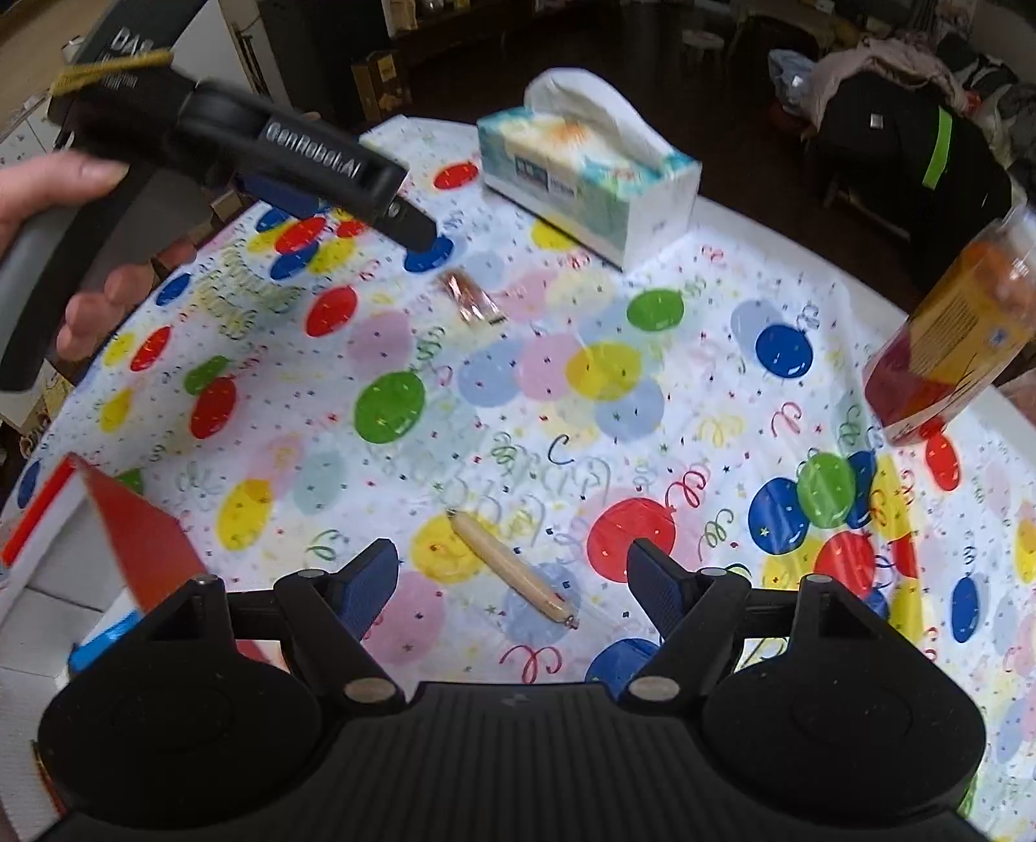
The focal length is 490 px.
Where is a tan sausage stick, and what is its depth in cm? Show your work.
Pixel: (511, 570)
Edges: (450, 511), (570, 624)
Span in the image = sqrt((570 - 450)^2 + (624 - 511)^2) = 165 px
True span ≈ 8.7 cm
Distance = focal length * true span / span in the image = 490 * 8.7 / 165 = 25.8 cm
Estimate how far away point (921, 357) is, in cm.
20.7
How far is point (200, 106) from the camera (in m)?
0.101
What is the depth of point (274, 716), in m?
0.046
